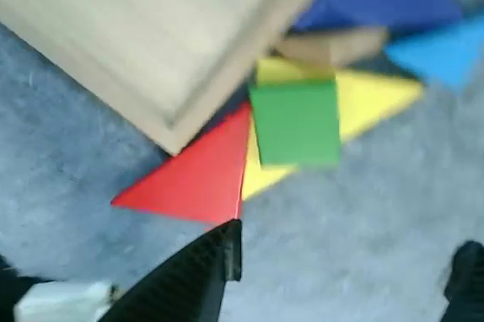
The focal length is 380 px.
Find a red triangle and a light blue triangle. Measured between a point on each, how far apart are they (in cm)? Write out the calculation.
Red triangle: at (196, 177), depth ≈ 18.4 cm
Light blue triangle: at (448, 45), depth ≈ 14.6 cm
Gap across the image ≈ 11.6 cm
Depth gap = 18.4 - 14.6 = 3.8 cm
Straight-line distance = sqrt(gap across the image^2 + depth gap^2) = sqrt(11.6^2 + 3.8^2) = 12.2 cm
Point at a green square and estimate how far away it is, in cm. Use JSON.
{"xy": [295, 123], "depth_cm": 15.7}
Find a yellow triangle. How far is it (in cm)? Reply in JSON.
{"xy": [367, 102], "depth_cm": 16.2}
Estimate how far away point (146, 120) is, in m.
0.173
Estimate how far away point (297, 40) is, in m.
0.150
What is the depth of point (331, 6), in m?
0.143
